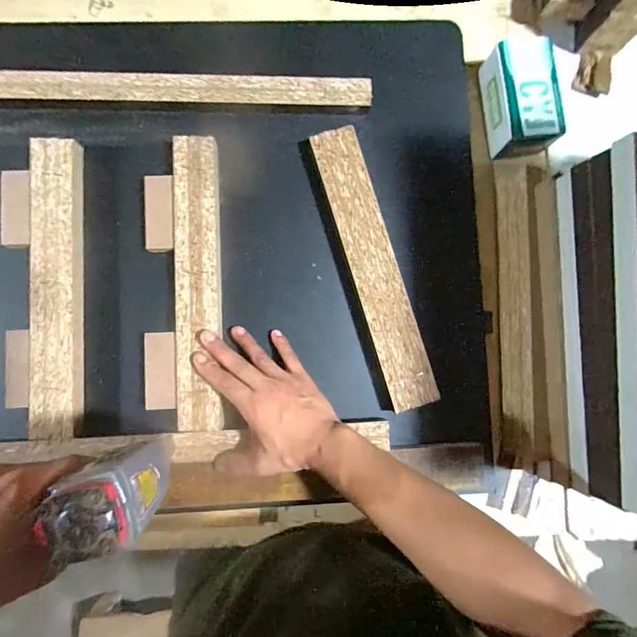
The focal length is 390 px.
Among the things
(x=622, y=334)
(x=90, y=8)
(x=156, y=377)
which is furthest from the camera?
(x=90, y=8)

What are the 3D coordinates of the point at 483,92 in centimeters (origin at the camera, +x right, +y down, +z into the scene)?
(19.4, -26.5, 45.8)

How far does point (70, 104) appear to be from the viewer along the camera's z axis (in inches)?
16.92

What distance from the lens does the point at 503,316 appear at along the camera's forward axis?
0.45 meters

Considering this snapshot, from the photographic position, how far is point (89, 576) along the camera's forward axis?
1321 millimetres

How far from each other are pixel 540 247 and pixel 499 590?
32.0 cm

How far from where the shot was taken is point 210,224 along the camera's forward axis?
41.4 centimetres

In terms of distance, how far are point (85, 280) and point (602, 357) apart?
525 mm

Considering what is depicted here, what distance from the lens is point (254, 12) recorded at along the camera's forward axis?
1.559 ft

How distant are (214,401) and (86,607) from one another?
1158 mm

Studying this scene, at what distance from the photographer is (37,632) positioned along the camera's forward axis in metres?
1.23

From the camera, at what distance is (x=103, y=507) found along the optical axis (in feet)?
0.76

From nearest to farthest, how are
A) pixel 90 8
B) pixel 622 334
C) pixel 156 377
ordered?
pixel 622 334, pixel 156 377, pixel 90 8

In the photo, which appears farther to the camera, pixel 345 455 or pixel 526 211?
pixel 526 211

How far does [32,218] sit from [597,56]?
26.25 inches

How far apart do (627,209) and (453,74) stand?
0.25 m

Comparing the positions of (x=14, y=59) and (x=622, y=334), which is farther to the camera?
(x=14, y=59)

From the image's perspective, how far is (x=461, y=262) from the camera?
18.09 inches

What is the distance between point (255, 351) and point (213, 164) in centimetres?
20.8

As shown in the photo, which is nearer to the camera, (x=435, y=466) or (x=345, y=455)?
(x=345, y=455)

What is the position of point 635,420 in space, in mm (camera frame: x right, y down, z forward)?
(257, 83, 315)

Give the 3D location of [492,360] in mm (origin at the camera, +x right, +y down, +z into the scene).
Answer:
(207, 50, 463)

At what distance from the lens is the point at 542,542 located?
125.7cm
